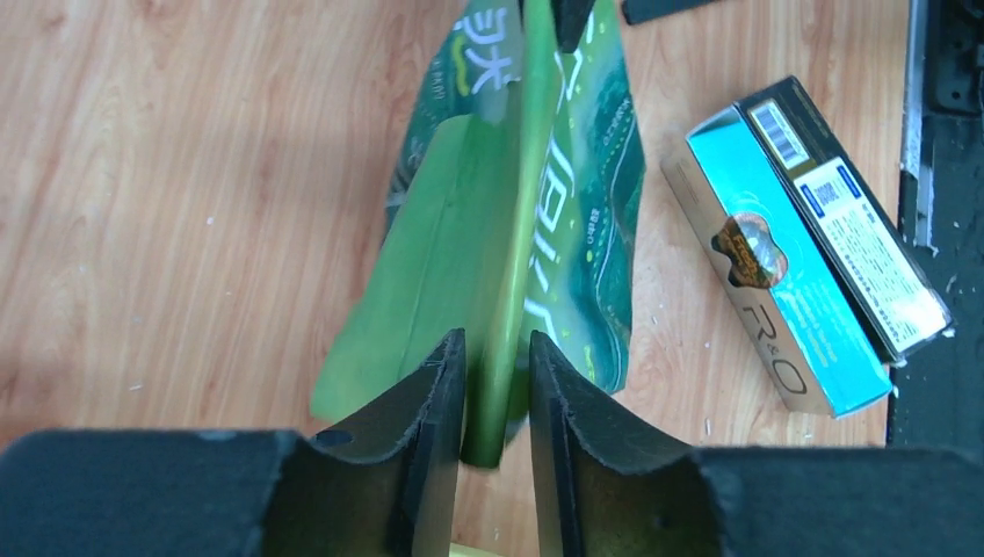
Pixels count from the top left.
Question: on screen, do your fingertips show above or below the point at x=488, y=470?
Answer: above

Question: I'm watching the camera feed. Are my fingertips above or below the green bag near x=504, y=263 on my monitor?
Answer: below

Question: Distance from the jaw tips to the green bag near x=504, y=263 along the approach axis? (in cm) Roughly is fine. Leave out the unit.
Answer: 1

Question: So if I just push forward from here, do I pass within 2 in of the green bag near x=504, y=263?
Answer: yes

